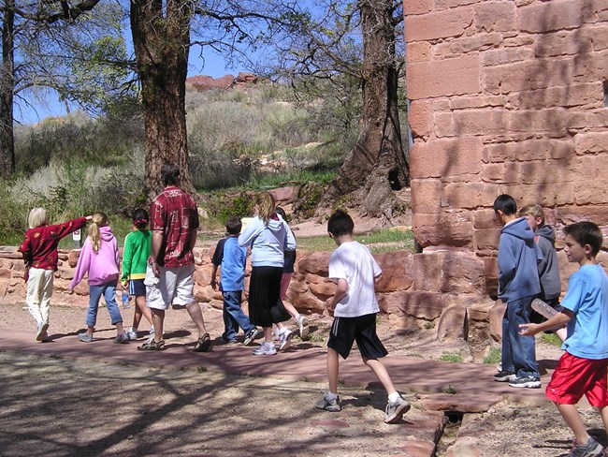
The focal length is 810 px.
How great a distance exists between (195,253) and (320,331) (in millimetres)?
2645

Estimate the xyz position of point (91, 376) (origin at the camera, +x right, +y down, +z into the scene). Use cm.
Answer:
(-182, 127, 695)

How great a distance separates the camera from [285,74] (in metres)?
16.5

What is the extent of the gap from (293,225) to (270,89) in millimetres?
27577

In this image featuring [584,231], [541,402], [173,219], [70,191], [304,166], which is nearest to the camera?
[584,231]

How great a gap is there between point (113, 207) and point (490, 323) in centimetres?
1068

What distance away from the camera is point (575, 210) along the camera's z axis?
8117mm

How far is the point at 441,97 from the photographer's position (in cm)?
862

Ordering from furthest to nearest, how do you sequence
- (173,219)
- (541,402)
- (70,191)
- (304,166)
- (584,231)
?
1. (304,166)
2. (70,191)
3. (173,219)
4. (541,402)
5. (584,231)

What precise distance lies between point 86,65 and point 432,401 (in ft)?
48.0

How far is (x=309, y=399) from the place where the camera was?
6.08 m

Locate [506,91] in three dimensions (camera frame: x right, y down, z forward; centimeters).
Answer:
(206, -140, 829)

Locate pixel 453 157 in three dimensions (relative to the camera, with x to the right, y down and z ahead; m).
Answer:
(1.58, -0.75, 8.59)

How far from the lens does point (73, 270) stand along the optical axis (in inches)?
478

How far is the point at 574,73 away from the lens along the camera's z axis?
801cm

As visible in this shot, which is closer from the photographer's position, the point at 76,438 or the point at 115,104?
the point at 76,438

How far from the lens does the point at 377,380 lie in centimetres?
652

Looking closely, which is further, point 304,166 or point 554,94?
point 304,166

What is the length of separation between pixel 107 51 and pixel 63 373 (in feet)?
42.0

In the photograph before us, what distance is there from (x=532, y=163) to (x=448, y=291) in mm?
1636

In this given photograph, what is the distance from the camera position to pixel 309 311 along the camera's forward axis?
1014 centimetres

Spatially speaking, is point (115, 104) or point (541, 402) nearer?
point (541, 402)

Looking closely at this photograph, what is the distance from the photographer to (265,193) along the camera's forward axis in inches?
316
